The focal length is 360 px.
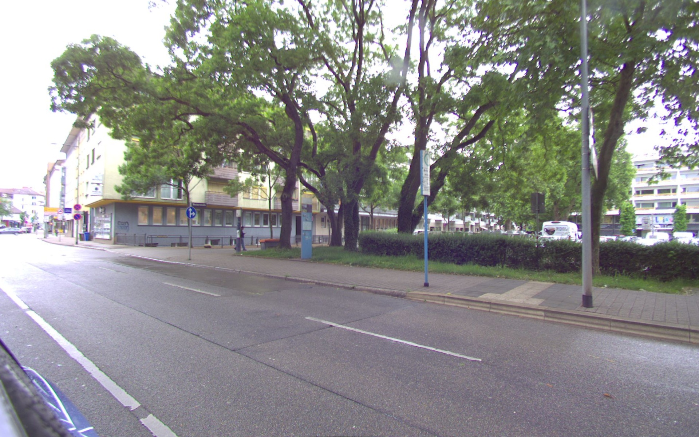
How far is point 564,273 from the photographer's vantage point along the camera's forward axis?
12109 mm

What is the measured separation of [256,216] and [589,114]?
45.1 metres

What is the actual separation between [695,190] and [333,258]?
95614 mm

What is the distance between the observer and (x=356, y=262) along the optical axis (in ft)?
47.6

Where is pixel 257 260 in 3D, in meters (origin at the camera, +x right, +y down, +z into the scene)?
(-4.18, 2.01, 17.57)

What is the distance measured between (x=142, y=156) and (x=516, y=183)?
2473 cm

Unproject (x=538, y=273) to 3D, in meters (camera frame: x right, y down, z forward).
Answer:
(6.13, 1.71, 11.45)

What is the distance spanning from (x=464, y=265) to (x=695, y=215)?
92.0 m

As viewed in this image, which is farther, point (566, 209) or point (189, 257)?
point (566, 209)

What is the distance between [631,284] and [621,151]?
4863 cm

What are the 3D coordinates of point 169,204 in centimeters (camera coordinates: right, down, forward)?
(-1662, -117, 3460)

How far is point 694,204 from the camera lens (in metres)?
75.8

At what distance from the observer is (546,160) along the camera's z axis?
943 inches

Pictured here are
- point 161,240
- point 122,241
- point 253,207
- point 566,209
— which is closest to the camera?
point 122,241

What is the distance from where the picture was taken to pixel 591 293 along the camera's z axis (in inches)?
317

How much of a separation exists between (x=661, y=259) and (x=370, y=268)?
8.73 metres

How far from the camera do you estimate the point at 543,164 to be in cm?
2445

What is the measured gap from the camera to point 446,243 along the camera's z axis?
14.7 meters

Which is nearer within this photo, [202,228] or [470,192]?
[470,192]

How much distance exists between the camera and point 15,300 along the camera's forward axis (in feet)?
23.7

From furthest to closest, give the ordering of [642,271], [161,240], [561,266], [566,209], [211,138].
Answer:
1. [566,209]
2. [161,240]
3. [211,138]
4. [561,266]
5. [642,271]

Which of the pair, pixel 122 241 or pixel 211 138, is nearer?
pixel 211 138

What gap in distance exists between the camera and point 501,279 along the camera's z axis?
33.4ft
